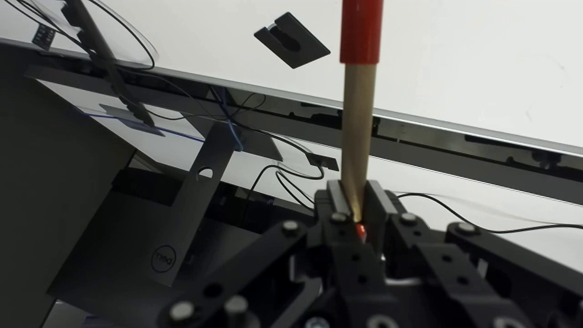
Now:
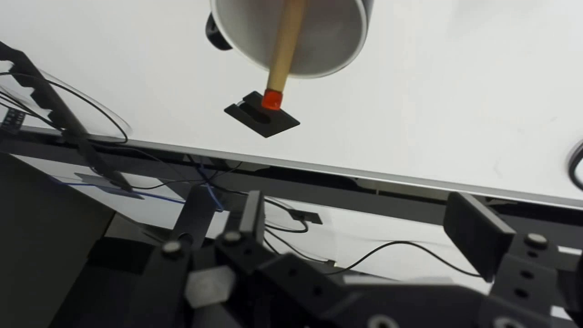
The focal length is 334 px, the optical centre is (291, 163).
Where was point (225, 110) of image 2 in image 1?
[255, 34]
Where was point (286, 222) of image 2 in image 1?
[303, 168]
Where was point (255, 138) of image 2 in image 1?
[281, 69]
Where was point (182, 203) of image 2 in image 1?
[201, 141]
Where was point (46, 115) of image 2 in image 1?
[75, 35]
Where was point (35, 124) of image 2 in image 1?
[62, 45]
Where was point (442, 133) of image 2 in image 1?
[480, 69]
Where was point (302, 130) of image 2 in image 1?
[332, 60]
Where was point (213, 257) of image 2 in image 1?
on the gripper
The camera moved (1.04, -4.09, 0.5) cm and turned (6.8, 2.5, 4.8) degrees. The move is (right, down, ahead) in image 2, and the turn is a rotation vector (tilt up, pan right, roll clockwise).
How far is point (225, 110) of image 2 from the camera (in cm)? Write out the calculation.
Same point in image 1: (255, 34)
Lens distortion: small
Without the rotation = (255, 34) rotated by (-6.8, -2.5, -4.8) degrees = (233, 81)
Shift in y = 81 − 110 = -29 px
Pixels from centre = 81 − 163 = -82 px
Depth = (focal length × move down − pixels from centre × move ahead) / shift = (334 × (-4.09) − (-82) × 0.5) / (-29) = (-1366.06 − (-41)) / (-29) = -1325.06 / (-29) = 45.7 cm
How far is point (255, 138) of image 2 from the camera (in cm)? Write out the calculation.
Same point in image 1: (281, 69)
Lens distortion: small
Without the rotation = (281, 69) rotated by (-6.8, -2.5, -4.8) degrees = (261, 112)
Shift in y = 112 − 138 = -26 px
Pixels from centre = 112 − 163 = -51 px
Depth = (focal length × move down − pixels from centre × move ahead) / shift = (334 × (-4.09) − (-51) × 0.5) / (-26) = (-1366.06 − (-25.5)) / (-26) = -1340.56 / (-26) = 51.6 cm
